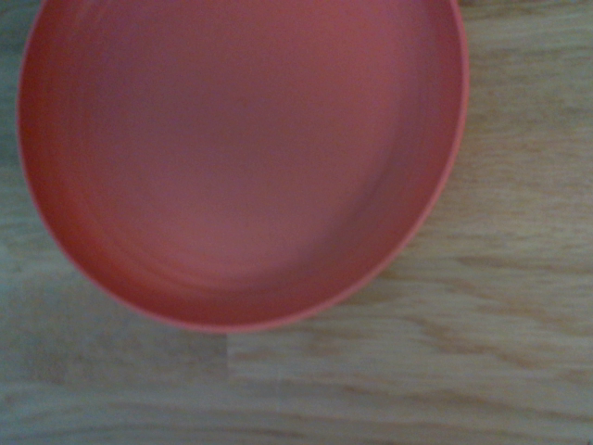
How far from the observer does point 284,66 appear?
0.264 m

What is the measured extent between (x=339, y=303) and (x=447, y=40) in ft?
0.403

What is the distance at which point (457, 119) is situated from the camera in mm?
233

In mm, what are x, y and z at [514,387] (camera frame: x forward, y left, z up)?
(235, -90, -71)

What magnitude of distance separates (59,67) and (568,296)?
0.253 m

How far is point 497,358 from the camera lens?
23.7cm

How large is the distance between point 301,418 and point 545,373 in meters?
0.104

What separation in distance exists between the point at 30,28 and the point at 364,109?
0.177 m

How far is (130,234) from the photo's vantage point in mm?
263

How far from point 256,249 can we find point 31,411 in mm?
133

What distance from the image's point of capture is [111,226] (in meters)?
0.263

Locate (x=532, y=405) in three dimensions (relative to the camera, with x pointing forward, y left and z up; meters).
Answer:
(0.233, -0.096, -0.077)

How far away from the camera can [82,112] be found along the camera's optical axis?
0.275 metres

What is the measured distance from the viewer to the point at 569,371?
0.763ft

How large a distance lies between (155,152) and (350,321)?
0.122m

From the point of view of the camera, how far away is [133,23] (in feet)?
0.914

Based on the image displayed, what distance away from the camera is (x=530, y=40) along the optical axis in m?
0.249

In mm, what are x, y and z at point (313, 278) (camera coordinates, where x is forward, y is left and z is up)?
(242, -7, -26)
